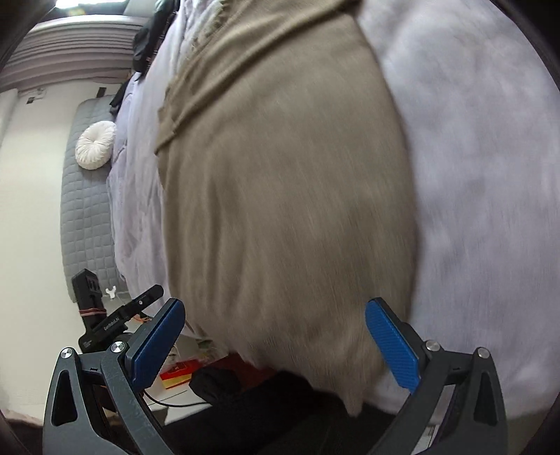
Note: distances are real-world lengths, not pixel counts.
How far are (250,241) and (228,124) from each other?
5.39 inches

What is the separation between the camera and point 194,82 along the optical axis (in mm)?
265

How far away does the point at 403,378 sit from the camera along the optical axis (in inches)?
2.46

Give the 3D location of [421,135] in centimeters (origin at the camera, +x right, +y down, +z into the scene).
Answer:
(7.6, -5.5, 8.5)

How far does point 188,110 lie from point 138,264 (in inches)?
21.54

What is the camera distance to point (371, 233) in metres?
0.112

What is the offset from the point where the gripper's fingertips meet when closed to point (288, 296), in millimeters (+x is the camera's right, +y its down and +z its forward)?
(8, 5, 28)

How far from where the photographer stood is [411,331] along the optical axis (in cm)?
7.3

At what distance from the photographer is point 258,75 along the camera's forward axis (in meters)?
0.174

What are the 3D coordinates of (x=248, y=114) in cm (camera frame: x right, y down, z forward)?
(-2.8, -12.6, 18.8)

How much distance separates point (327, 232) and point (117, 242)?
119.1 cm

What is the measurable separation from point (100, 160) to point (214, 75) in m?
1.351

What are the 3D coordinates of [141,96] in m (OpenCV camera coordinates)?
(-0.498, -0.532, 0.546)

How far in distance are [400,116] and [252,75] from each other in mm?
168

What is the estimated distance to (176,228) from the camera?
1.099 ft

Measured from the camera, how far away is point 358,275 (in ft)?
0.393

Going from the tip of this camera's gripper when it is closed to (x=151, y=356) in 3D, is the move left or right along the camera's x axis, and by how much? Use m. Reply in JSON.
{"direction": "left", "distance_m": 0.052}

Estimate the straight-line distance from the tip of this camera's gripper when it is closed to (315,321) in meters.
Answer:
0.034

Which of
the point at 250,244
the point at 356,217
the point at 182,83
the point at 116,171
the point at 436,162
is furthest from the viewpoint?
the point at 116,171

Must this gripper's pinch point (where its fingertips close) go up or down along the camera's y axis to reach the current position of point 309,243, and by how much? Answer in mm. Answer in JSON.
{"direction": "up", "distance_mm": 35}

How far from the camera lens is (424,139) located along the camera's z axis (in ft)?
0.276

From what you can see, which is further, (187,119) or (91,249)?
(91,249)

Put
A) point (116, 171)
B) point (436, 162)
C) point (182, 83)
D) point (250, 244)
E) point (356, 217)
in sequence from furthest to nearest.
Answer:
point (116, 171), point (182, 83), point (250, 244), point (356, 217), point (436, 162)

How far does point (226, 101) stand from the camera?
215 millimetres

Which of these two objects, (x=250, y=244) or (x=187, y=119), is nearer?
(x=250, y=244)

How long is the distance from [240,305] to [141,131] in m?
0.650

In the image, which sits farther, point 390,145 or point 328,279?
point 328,279
